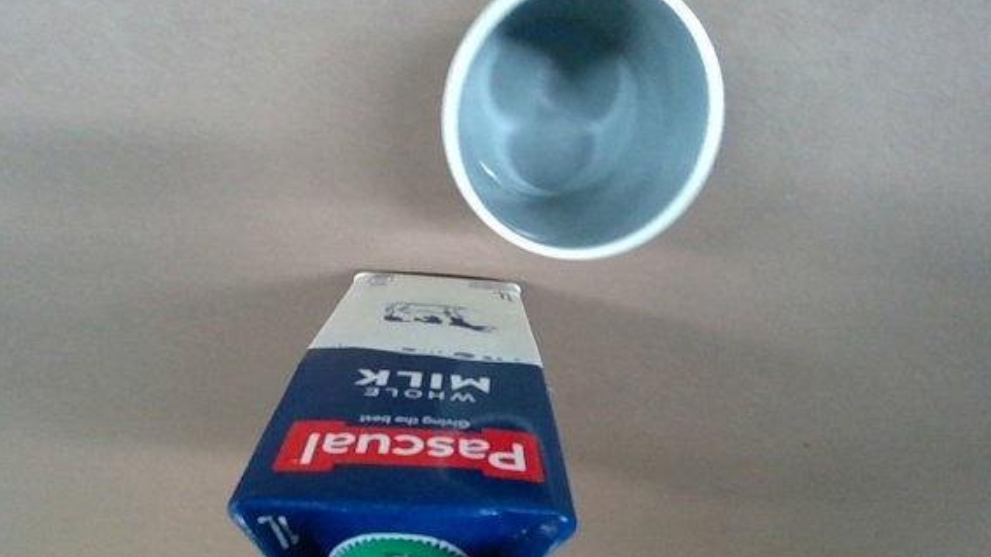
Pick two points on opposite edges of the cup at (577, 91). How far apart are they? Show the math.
Real size ~ 8.0 cm
Edges: (472, 27), (709, 172)
Apparent size = sqrt((709 - 472)**2 + (172 - 27)**2) = 278 px
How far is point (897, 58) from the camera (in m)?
0.265
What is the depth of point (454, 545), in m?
0.132
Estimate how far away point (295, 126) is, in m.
0.287
